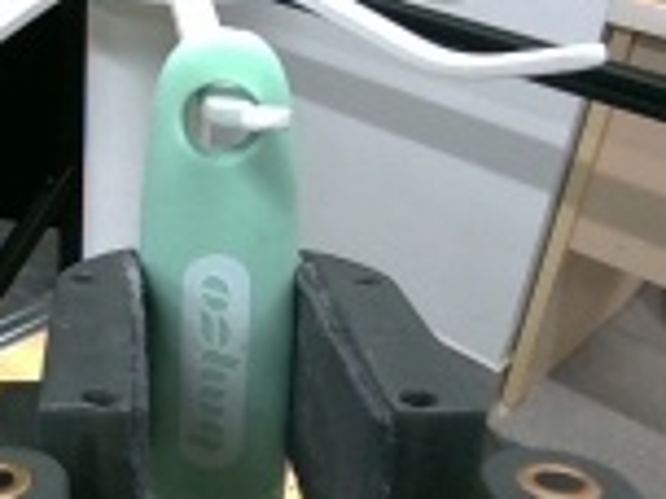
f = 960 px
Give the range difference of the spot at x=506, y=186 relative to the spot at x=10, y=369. Around 0.90 metres.
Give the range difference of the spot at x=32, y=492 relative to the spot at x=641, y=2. Around -1.29 metres.
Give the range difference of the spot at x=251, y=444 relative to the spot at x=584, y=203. Around -1.44 metres.
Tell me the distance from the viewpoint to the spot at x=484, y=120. Around 1.56 metres.
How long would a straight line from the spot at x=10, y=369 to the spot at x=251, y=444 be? Around 0.62 metres.
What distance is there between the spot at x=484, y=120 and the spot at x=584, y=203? Around 0.20 metres.
